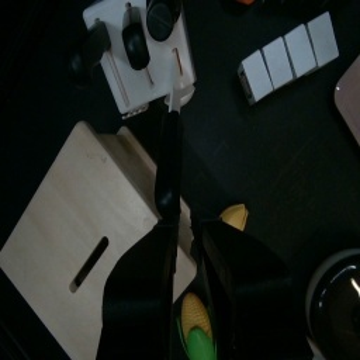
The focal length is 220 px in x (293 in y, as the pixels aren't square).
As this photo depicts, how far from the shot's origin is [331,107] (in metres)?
0.263

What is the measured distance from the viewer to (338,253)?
26.7 centimetres

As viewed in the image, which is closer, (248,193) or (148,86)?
(148,86)

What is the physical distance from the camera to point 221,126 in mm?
285

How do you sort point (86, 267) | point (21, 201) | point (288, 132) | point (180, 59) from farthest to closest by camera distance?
point (21, 201) > point (288, 132) > point (86, 267) > point (180, 59)

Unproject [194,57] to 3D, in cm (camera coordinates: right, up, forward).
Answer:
(1.8, 12.0, 28.0)

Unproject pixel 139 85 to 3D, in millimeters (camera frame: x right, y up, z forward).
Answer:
(-34, 61, 184)

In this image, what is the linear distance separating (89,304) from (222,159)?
19.8 cm

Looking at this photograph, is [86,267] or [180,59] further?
[86,267]

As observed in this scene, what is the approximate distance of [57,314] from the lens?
21.9 cm

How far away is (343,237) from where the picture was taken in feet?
0.909

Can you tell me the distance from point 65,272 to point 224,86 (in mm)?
239

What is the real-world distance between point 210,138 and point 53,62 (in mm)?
234

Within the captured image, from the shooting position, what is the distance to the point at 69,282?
0.698 feet

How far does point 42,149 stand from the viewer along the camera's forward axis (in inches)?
12.85

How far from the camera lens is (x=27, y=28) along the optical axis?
11.42 inches

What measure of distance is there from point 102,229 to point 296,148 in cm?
23.7
